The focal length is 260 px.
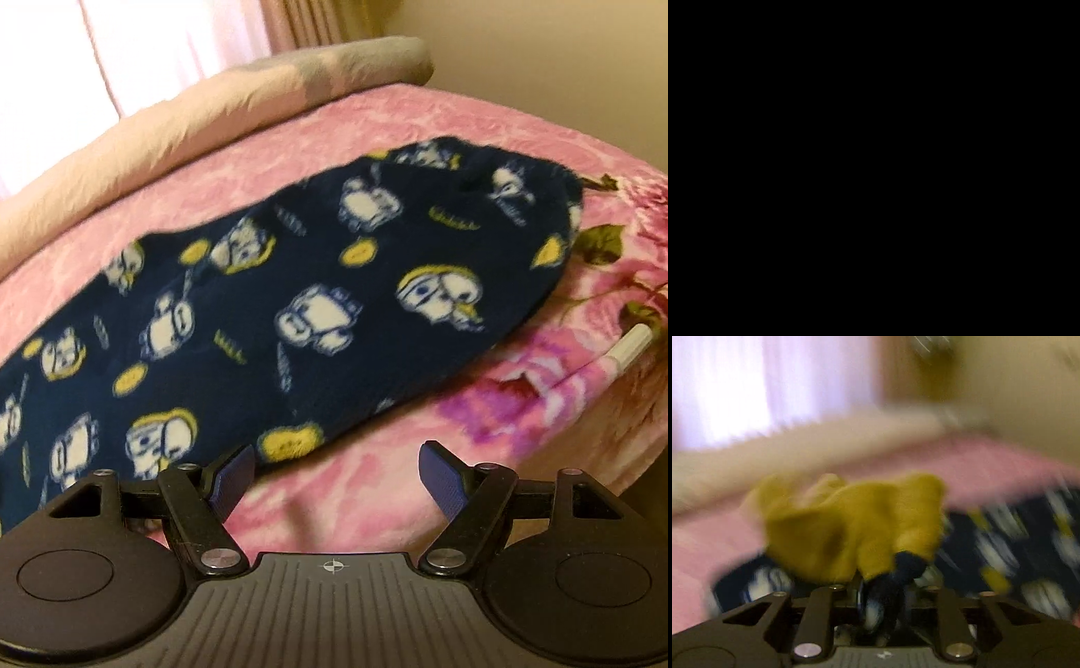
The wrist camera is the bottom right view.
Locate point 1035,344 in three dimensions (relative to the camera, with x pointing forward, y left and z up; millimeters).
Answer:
(1337, -1123, 1150)

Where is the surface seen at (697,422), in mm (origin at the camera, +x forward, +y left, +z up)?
(1528, 1322, 609)

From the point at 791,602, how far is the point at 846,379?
2182mm

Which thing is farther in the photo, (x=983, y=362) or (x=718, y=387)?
(x=983, y=362)

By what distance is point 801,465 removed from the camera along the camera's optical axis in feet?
2.398

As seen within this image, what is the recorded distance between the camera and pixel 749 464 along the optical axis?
695 mm

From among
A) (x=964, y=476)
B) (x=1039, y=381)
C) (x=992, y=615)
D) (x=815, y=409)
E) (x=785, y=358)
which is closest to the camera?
(x=992, y=615)

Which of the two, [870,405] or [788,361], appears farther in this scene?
[870,405]

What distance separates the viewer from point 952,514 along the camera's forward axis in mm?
412

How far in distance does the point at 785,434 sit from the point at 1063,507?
3.272 feet

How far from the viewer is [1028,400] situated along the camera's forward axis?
151.1 cm

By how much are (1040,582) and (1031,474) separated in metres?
0.506

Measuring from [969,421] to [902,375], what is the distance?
57.19 inches

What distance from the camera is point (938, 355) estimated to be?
2.168m

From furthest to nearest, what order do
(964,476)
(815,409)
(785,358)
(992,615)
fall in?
(815,409)
(785,358)
(964,476)
(992,615)

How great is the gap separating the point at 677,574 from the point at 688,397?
5.605 feet

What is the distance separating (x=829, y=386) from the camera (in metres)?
1.946

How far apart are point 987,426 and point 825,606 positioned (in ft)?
3.880

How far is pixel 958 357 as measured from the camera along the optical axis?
200.0 centimetres

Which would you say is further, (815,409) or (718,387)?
(815,409)

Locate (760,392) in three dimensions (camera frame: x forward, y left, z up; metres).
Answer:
(1.695, 0.872, 0.829)

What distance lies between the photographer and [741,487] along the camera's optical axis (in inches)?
25.98

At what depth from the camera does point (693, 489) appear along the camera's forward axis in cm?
60.9
